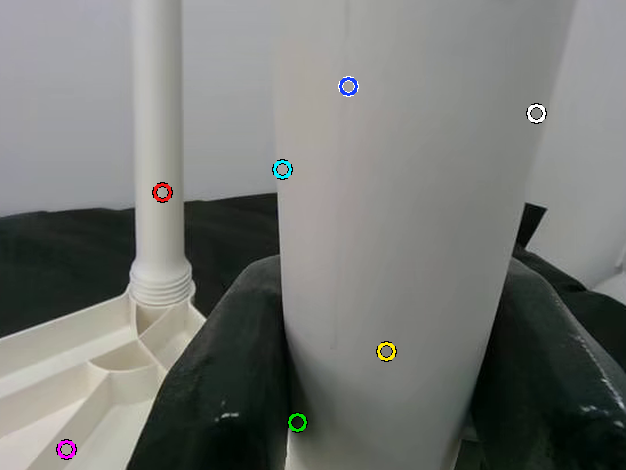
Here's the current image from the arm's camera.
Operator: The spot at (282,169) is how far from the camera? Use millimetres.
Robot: 61 mm from the camera.
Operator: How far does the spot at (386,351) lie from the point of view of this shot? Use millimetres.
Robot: About 60 mm.
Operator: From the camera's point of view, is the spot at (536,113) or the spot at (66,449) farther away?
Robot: It would be the spot at (66,449).
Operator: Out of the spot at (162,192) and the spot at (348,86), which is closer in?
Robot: The spot at (348,86), it seems.
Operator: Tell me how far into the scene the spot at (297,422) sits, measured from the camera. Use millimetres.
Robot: Estimated at 75 mm.
